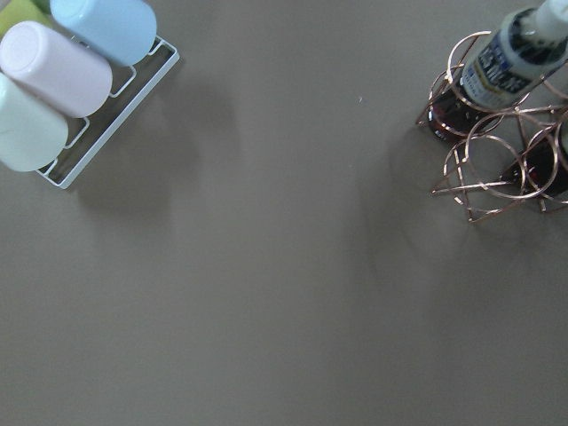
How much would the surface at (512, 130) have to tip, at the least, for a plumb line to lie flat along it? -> 89 deg.
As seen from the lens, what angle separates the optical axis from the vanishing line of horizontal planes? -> 76 deg.
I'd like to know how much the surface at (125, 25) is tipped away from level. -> 68 deg.
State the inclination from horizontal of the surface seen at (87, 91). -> 72 deg.
